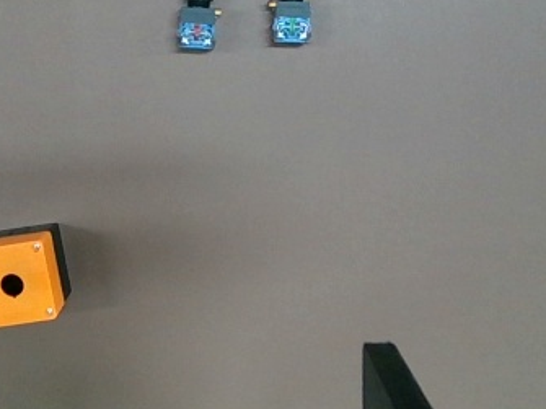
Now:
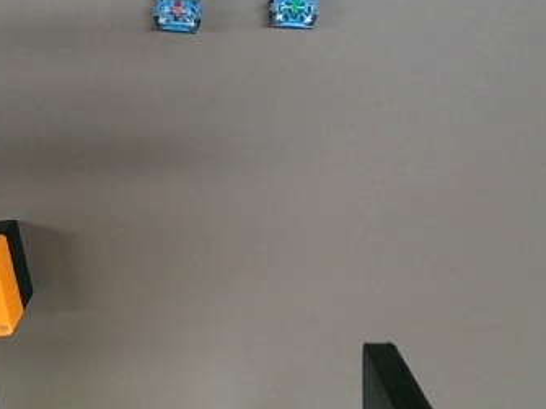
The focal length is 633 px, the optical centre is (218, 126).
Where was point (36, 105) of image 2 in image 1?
[78, 118]
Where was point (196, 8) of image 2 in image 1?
[212, 30]
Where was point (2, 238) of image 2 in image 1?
[48, 233]
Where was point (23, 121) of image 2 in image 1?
[66, 132]
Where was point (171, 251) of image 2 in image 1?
[194, 247]
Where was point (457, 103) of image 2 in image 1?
[432, 106]
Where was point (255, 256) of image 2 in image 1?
[267, 249]
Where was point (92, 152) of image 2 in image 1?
[124, 158]
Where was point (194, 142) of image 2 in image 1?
[212, 146]
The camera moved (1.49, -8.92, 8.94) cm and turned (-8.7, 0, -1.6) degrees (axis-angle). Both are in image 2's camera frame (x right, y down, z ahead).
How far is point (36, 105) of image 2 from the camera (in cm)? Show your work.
In image 1: (78, 118)
Lens distortion: small
With the camera's turn undone = (78, 118) rotated by (8.7, 0, 1.6) degrees = (78, 17)
Disparity in y = 17 - 105 = -88 px
Pixels from centre = 17 - 126 = -109 px
Depth = (focal length * move down - pixels from centre * move ahead) / disparity = (633 * (-8.92) - (-109) * 8.94) / (-88) = (-5646.36 - (-974.46)) / (-88) = -4671.9 / (-88) = 53.1 cm
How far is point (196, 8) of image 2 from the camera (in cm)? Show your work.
In image 1: (212, 30)
Lens distortion: small
With the camera's turn undone = (212, 30) rotated by (8.7, 0, 1.6) degrees = (216, -72)
Disparity in y = -72 - 8 = -80 px
Pixels from centre = -72 - 126 = -198 px
Depth = (focal length * move down - pixels from centre * move ahead) / disparity = (633 * (-8.92) - (-198) * 8.94) / (-80) = (-5646.36 - (-1770.12)) / (-80) = -3876.24 / (-80) = 48.5 cm
